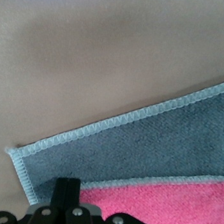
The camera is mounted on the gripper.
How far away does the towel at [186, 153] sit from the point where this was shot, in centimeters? 16.5
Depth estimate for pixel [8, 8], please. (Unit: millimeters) 128
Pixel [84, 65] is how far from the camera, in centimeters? 14.3
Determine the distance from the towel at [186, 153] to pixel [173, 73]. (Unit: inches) 2.1
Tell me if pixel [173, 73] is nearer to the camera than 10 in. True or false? true
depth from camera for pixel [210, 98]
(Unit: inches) 6.3
